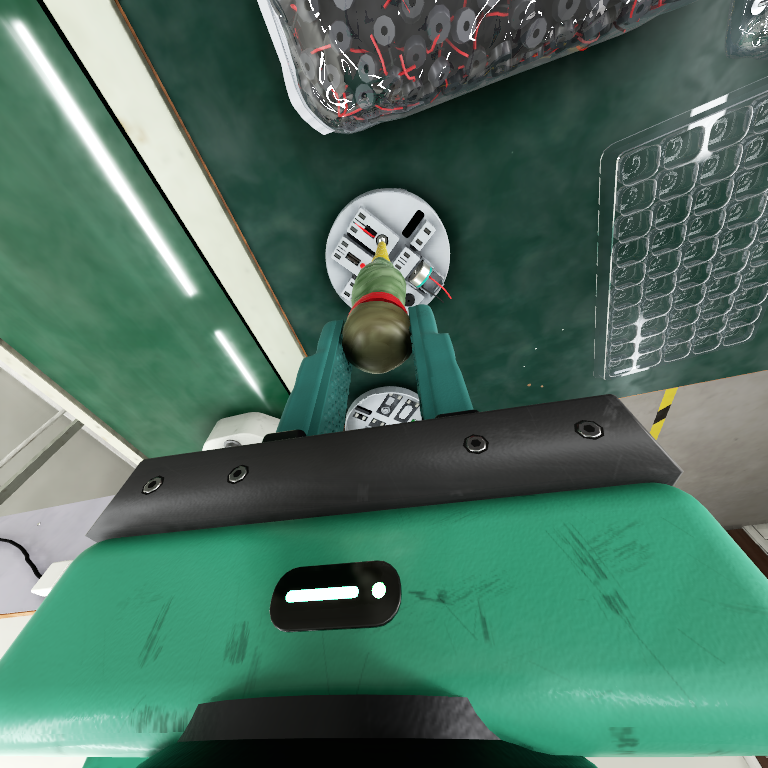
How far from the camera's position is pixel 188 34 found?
22.8cm

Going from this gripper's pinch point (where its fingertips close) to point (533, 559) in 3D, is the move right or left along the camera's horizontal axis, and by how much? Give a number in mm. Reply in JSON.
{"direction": "right", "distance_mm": 23}

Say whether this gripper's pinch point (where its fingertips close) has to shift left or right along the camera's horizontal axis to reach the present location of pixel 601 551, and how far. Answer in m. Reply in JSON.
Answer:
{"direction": "right", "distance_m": 0.031}

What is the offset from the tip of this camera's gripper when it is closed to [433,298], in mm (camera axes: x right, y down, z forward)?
(58, -70, 191)

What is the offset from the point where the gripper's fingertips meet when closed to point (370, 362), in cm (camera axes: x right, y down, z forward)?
(-0.4, 1.7, -1.9)

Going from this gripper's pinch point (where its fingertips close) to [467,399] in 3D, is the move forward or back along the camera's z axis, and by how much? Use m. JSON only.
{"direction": "back", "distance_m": 0.063}

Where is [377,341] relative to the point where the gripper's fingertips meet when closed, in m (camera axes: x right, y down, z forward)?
(-0.001, 0.009, -0.025)

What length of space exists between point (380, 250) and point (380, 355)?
14.9 centimetres

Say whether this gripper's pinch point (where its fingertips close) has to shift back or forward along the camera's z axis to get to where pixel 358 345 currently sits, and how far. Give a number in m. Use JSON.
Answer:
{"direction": "back", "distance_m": 0.023}

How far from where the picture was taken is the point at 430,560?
4.5 centimetres

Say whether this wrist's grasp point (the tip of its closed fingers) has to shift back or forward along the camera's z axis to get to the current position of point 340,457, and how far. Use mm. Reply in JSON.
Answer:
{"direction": "back", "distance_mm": 87}

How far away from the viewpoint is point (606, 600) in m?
0.037

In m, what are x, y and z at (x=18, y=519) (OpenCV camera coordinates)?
(-0.911, 0.338, 0.760)

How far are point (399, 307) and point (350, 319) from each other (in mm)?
24

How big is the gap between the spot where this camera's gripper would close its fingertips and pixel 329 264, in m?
0.201

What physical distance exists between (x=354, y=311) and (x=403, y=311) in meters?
0.022

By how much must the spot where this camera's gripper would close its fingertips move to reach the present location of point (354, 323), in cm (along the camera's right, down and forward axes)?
(-1.0, 0.1, -2.4)

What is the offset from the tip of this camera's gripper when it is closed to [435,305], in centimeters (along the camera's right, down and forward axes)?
(6.4, -6.8, 21.4)

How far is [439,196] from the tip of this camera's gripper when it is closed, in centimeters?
21.8

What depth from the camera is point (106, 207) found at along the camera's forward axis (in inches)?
11.79
